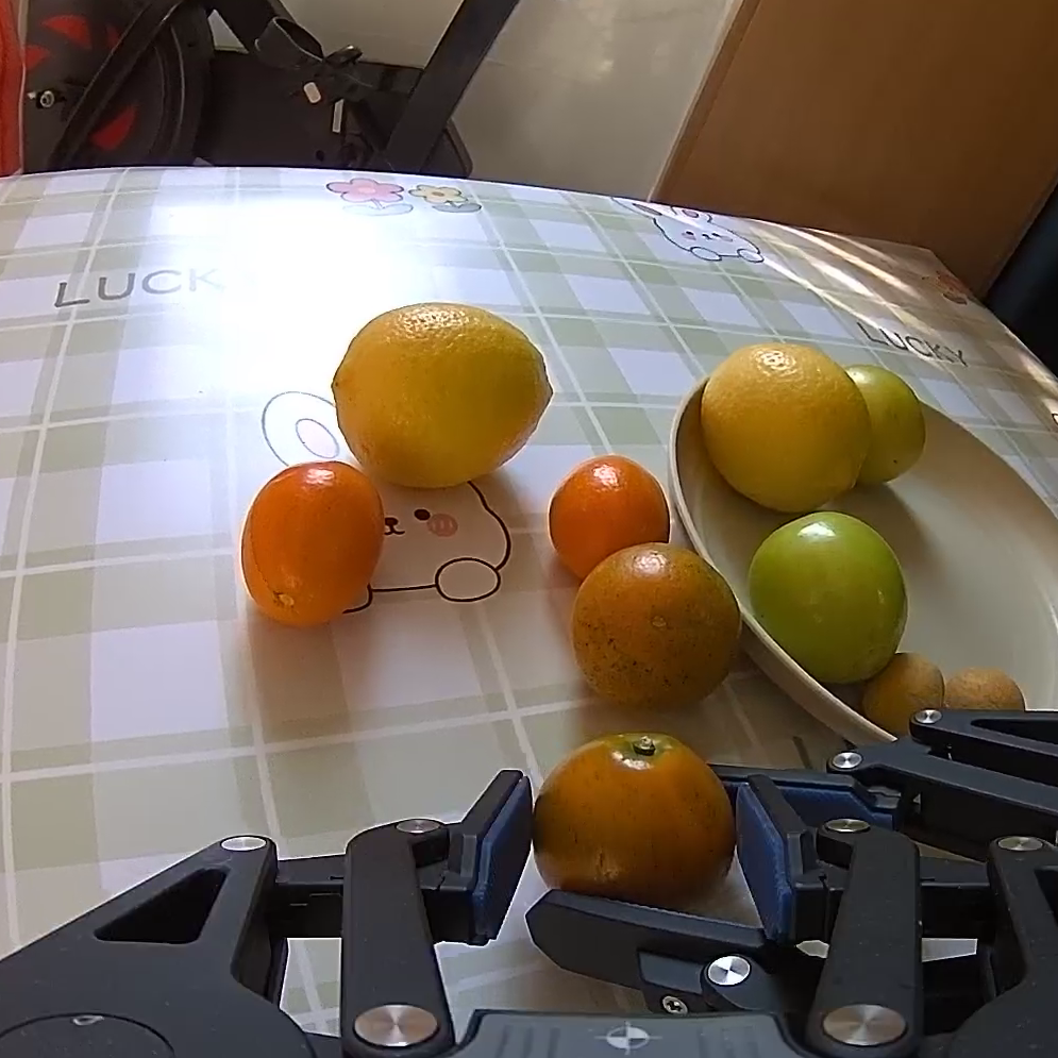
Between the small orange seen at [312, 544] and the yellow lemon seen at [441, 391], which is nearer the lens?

The small orange is closest.

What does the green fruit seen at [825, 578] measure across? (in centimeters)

That'd be about 4.8 cm.

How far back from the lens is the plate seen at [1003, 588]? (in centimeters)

Around 29.9 cm.

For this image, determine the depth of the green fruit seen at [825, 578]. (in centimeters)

20.9 cm, roughly.

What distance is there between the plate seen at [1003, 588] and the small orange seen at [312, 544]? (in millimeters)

Roughly 258 mm.

